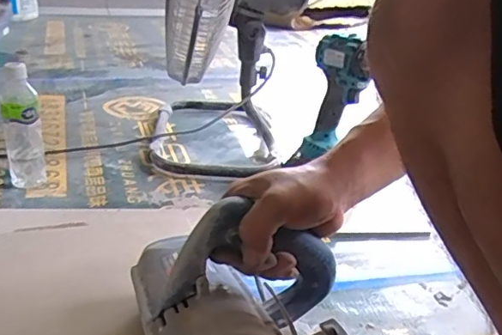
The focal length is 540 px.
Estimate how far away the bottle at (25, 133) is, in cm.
88.4
